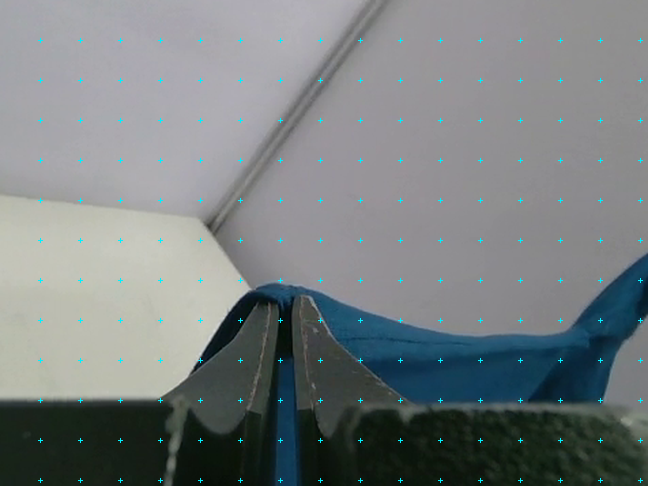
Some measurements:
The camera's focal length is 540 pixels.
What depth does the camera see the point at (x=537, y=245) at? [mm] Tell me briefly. It's about 899 mm away.
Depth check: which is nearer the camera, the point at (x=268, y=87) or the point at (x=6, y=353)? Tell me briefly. The point at (x=6, y=353) is nearer the lens.
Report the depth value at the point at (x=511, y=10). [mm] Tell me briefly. Roughly 942 mm from the viewpoint.
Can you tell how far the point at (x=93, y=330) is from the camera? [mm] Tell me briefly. 743 mm or so.
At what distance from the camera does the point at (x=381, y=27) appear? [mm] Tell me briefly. That's 1070 mm.
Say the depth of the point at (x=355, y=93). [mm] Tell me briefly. 1095 mm or so.
